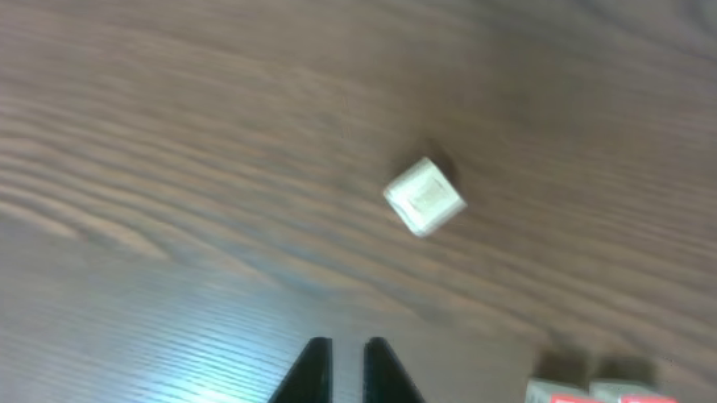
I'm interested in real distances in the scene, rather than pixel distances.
Tell me the distance between the spot at pixel (542,17) and the spot at pixel (297,233).
approx 0.217 metres

What's the depth to the spot at pixel (542,17)?
About 0.290 metres from the camera.

What's the camera depth reading for the spot at pixel (73,175)?
Its depth is about 0.269 metres.

How far is the spot at pixel (297,233) from me, looking through this camera?
Maybe 0.268 metres.

